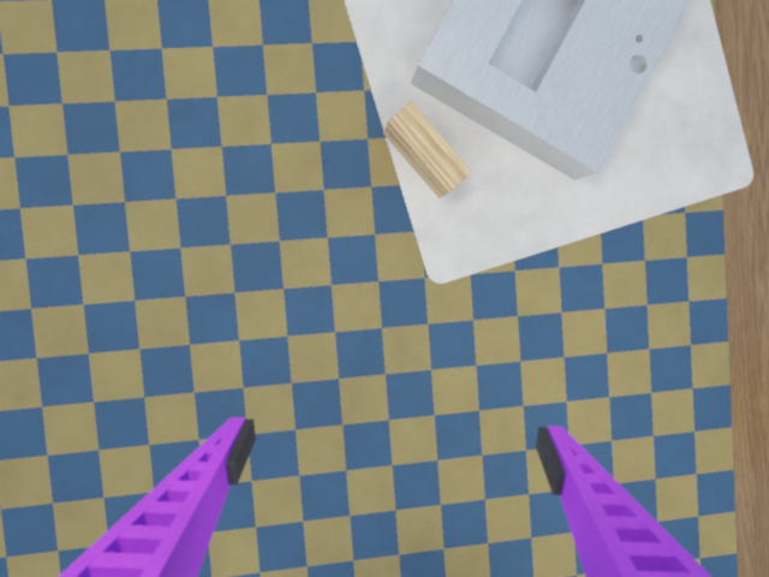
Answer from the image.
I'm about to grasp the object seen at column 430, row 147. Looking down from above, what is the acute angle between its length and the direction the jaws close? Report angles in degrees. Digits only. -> 47
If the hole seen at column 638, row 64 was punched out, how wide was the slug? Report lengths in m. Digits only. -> 0.016
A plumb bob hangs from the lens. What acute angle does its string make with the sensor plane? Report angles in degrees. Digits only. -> 84
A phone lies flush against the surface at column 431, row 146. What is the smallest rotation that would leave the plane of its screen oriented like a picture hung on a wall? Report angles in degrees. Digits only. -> 90
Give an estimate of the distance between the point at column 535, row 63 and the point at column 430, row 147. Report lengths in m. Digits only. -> 0.135
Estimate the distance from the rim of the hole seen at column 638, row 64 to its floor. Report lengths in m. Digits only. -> 0.008
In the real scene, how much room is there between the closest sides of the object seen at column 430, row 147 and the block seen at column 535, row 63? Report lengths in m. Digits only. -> 0.027
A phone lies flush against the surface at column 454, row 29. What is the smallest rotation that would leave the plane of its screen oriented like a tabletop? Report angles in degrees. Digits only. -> 0
